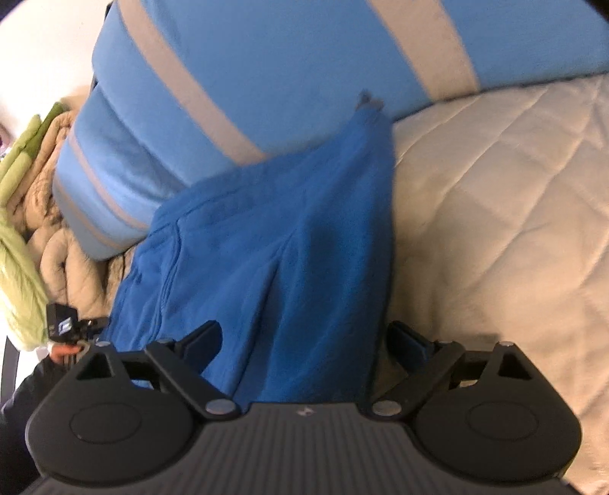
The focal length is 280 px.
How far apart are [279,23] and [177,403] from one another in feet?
0.743

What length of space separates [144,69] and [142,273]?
0.929ft

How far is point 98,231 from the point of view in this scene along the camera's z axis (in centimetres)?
59.0

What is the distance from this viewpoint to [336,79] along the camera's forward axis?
181mm

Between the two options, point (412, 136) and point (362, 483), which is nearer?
point (362, 483)

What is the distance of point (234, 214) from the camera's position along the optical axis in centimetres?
24.8

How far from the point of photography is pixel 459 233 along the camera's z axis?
0.128m

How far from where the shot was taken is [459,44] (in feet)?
0.401

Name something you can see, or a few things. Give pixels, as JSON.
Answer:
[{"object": "blue fleece garment", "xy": [267, 248]}]

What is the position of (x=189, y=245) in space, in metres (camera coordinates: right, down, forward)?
(-0.117, -0.011, 0.278)

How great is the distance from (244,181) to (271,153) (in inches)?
2.01

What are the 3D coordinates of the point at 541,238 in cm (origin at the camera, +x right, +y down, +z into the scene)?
(11.2, -0.9, 9.8)

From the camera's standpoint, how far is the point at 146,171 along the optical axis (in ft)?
1.287

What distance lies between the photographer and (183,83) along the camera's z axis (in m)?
0.228

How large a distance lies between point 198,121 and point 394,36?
21.4 cm

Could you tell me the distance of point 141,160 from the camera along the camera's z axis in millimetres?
382

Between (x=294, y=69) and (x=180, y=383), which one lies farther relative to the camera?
(x=294, y=69)

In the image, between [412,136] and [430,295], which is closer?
[430,295]
